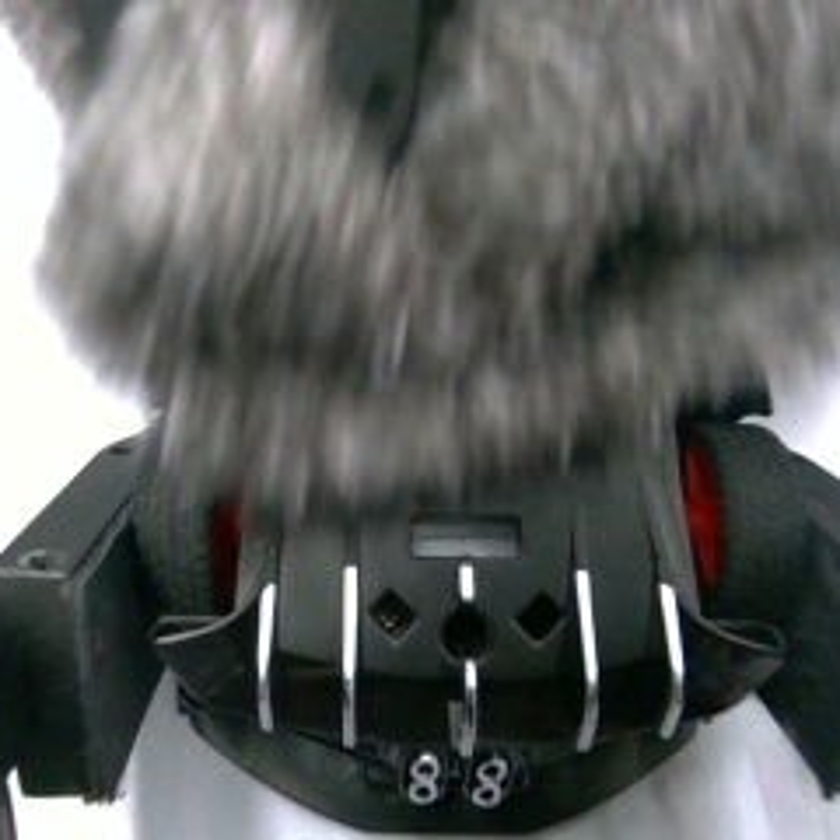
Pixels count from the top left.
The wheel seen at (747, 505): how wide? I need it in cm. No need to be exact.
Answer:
1 cm
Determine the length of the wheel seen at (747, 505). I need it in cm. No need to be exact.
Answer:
2 cm
